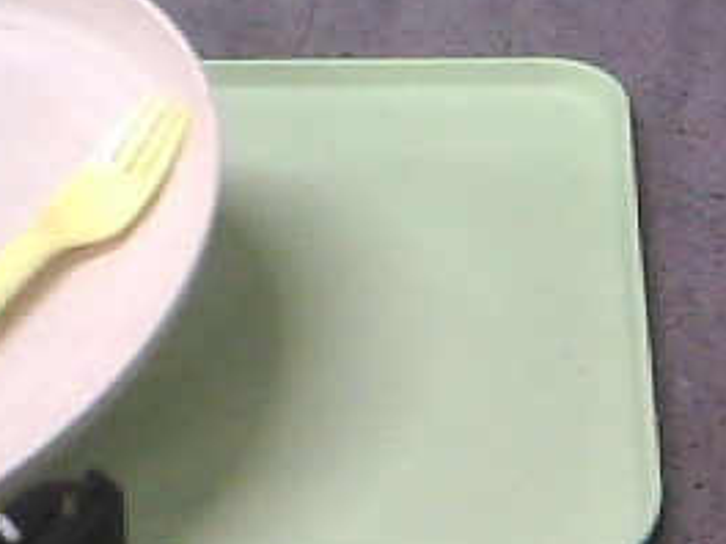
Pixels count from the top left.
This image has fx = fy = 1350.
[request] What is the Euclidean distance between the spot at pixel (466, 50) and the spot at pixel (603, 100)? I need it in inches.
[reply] Around 3.0 in
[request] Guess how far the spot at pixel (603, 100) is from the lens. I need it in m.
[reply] Around 0.526 m
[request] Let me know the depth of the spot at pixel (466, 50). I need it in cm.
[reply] Around 57.7 cm
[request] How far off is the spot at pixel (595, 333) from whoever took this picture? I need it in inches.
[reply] Around 16.9 in
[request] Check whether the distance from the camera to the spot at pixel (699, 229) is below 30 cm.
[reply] No
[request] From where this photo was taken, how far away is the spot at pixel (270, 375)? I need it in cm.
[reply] Around 42.7 cm
